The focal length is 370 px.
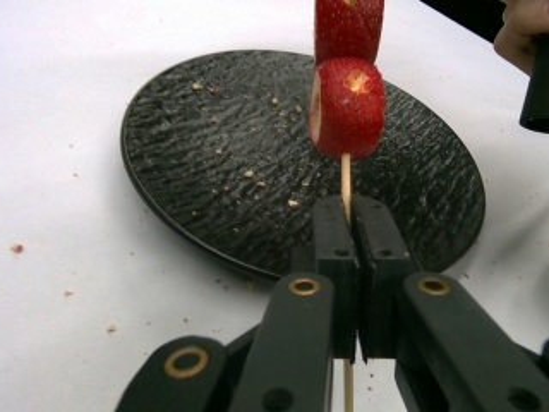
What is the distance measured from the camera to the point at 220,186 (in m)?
0.192

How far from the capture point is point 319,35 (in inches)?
4.03

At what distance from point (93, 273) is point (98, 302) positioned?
15mm

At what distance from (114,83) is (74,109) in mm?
38

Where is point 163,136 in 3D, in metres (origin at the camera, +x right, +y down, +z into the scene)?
(-0.058, -0.037, 0.204)

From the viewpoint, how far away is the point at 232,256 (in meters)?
0.150

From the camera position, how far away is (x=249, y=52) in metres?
0.277

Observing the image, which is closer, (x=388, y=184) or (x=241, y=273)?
(x=241, y=273)

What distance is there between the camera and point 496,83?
1.248ft

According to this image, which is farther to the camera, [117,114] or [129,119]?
[117,114]

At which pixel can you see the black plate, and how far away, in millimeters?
(229, 172), 201 millimeters

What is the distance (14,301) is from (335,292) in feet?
0.451

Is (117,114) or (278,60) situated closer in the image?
(117,114)

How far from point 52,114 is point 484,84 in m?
0.387

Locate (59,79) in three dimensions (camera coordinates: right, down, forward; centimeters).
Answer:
(-13.8, -8.1, 25.3)

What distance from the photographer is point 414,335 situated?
0.064m

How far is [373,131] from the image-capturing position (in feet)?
0.319

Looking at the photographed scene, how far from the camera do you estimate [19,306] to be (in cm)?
14.9

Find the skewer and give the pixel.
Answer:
[345, 181]
